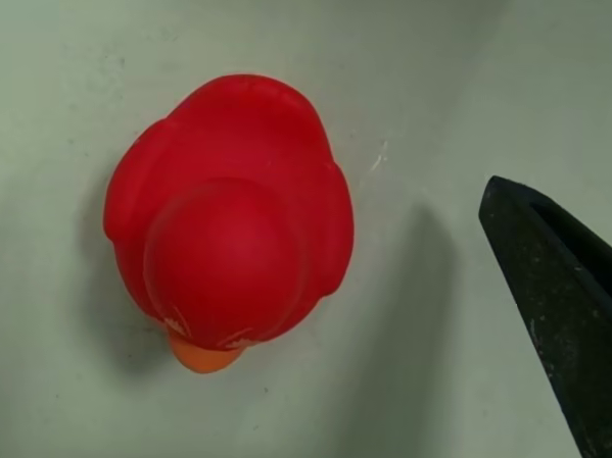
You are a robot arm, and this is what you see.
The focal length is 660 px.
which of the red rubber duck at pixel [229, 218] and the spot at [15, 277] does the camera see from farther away The spot at [15, 277]
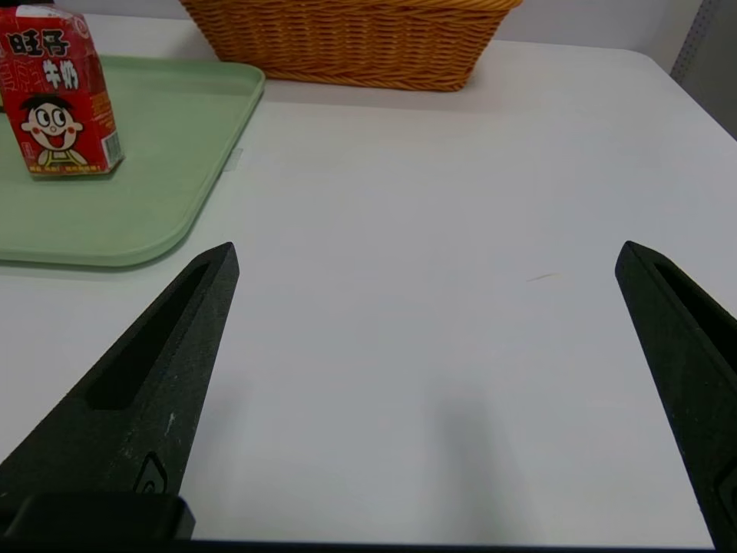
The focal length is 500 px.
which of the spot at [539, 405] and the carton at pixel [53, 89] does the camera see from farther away The carton at pixel [53, 89]
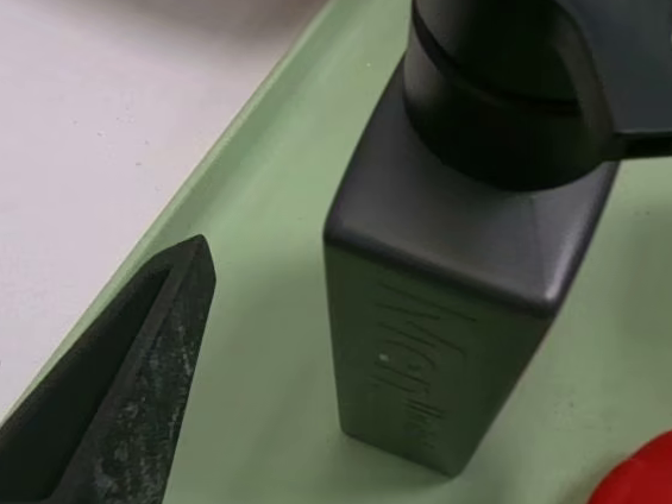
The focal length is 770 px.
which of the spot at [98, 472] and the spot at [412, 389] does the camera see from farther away The spot at [412, 389]
